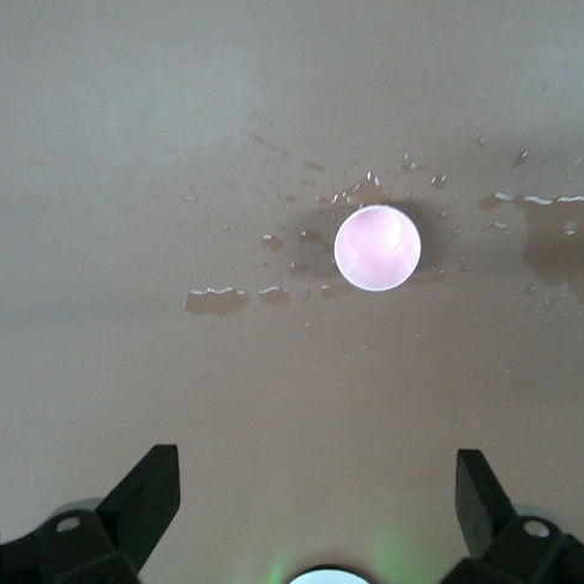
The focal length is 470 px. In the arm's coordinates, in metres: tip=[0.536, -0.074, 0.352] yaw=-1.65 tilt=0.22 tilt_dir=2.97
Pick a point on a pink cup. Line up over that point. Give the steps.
Pink cup: at (377, 246)
Spot straight below the gripper: (342, 271)
Error right in the image ≈ 0.034 m
Error up in the image ≈ 0.020 m
Image right, in the arm's axes = (cos(yaw), sin(yaw)) = (cos(-1.65), sin(-1.65)) = (-0.079, -0.997)
Image up, in the arm's axes = (-sin(yaw), cos(yaw)) = (0.997, -0.079)
Move = error right × image right + error up × image up = 0.034 × (-0.079, -0.997) + 0.020 × (0.997, -0.079) = (0.017, -0.035) m
New position = tip + move = (0.536, -0.074) + (0.017, -0.035) = (0.553, -0.109) m
Distance to move = √(0.017² + (-0.035)²) = 0.039 m
Lined up before the move (within 0.02 m)? 0.039 ≥ 0.02, so no
